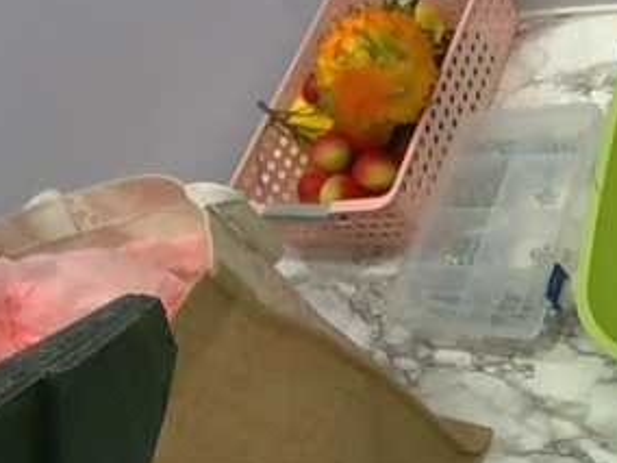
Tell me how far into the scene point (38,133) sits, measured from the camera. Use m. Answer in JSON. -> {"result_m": 0.873}
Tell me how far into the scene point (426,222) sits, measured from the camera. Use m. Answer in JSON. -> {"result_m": 0.691}
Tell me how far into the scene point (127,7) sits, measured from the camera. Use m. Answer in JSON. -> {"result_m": 0.918}
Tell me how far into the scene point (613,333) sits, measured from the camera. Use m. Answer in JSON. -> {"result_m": 0.493}
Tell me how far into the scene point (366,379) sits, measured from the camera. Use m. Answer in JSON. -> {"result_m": 0.518}
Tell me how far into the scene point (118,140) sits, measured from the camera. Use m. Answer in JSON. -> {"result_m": 0.927}
